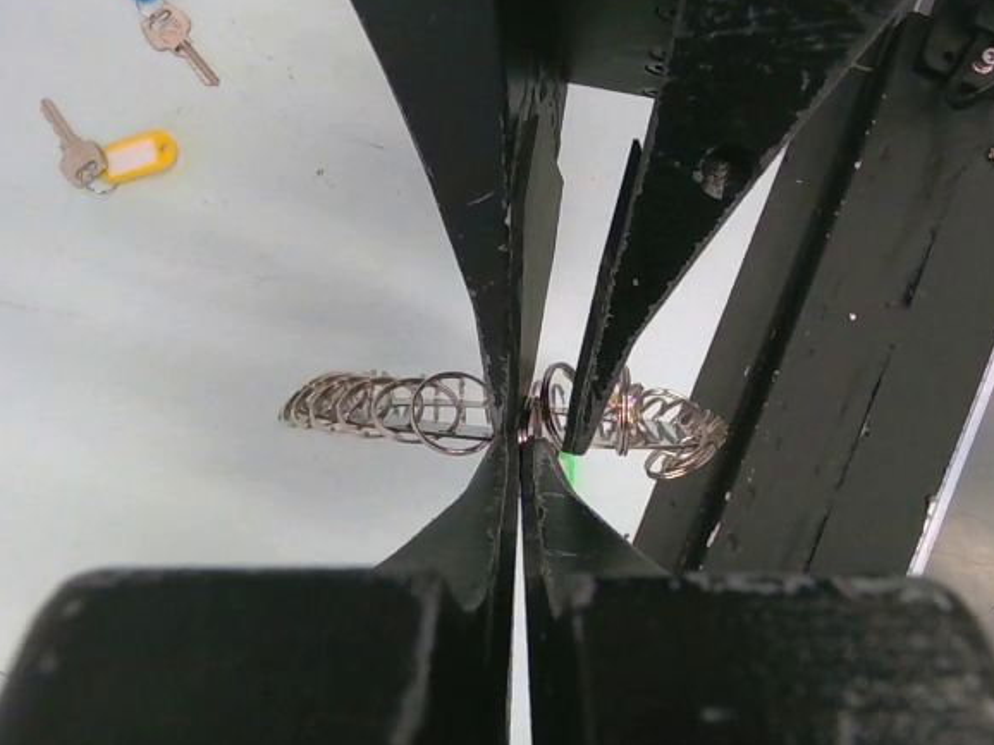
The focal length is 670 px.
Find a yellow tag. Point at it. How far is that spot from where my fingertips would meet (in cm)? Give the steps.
Where the fingertips would meet: at (518, 453), depth ≈ 14.9 cm
Yellow tag: at (145, 153), depth ≈ 37.7 cm
Ahead = object depth - fingertip depth = 37.7 - 14.9 = 22.8 cm
Right of the fingertips ≈ -21.4 cm
Down from the fingertips ≈ -14.2 cm
Distance = √(ahead² + right² + down²) = √(22.8² + (-21.4)² + (-14.2)²) = 34.3 cm
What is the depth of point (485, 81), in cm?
8.9
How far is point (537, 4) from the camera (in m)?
0.102
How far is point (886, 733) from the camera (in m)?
0.030
